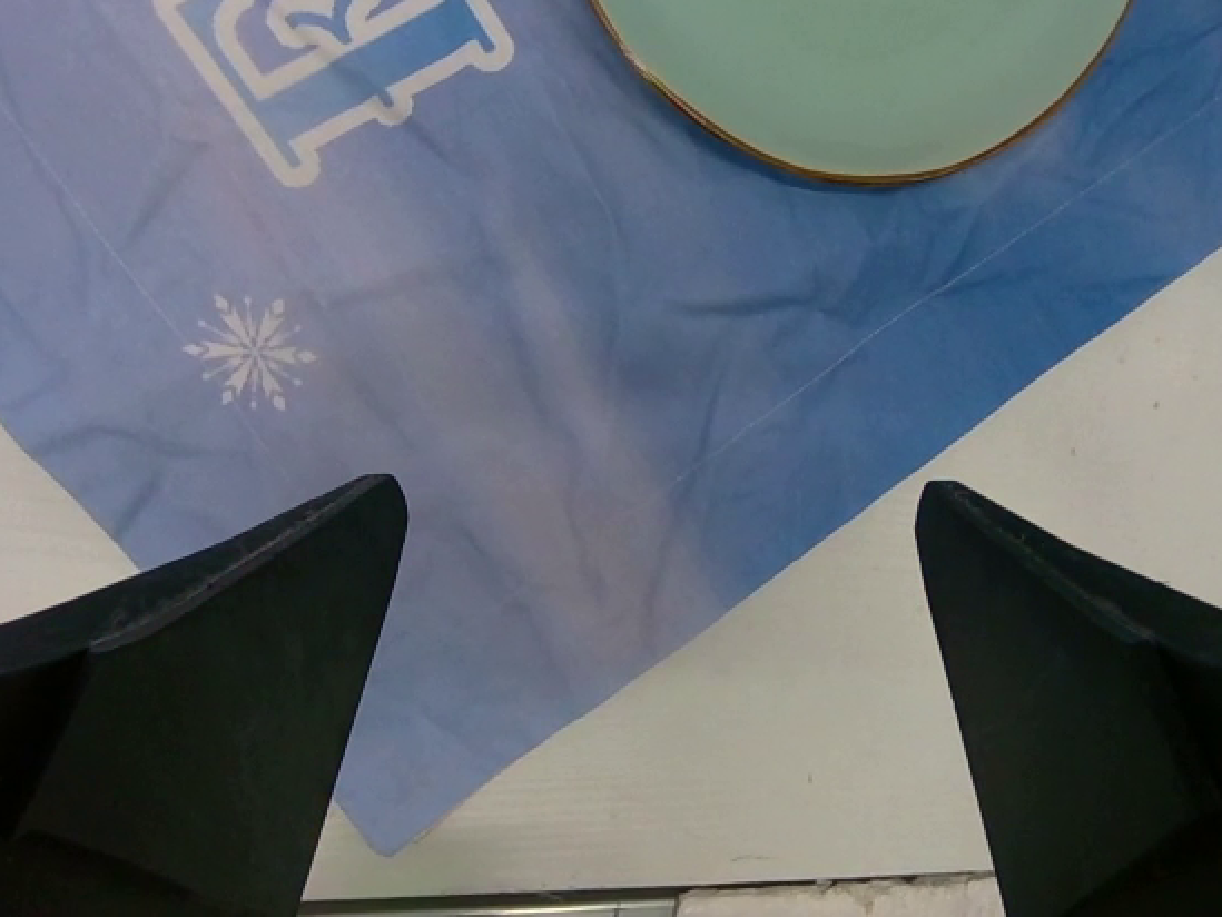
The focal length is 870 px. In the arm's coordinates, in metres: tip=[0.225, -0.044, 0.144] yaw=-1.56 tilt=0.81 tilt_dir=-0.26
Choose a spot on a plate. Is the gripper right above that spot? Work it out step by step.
Plate: pixel (866, 14)
Spot straight below the gripper: (566, 407)
Offset right in the picture ≈ 0.093 m
Offset up in the picture ≈ 0.124 m
Picture right, in the arm's axes = (cos(yaw), sin(yaw)) = (cos(-1.56), sin(-1.56)) = (0.011, -1.000)
Picture up, in the arm's axes = (-sin(yaw), cos(yaw)) = (1.000, 0.011)
Move = offset right * picture right + offset up * picture up = 0.093 * (0.011, -1.000) + 0.124 * (1.000, 0.011) = (0.125, -0.092) m
New position = tip + move = (0.225, -0.044) + (0.125, -0.092) = (0.350, -0.136) m
Length of the move = sqrt(0.125^2 + (-0.092)^2) = 0.155 m
Lined up (within 0.02 m)? 0.155 >= 0.02, so no
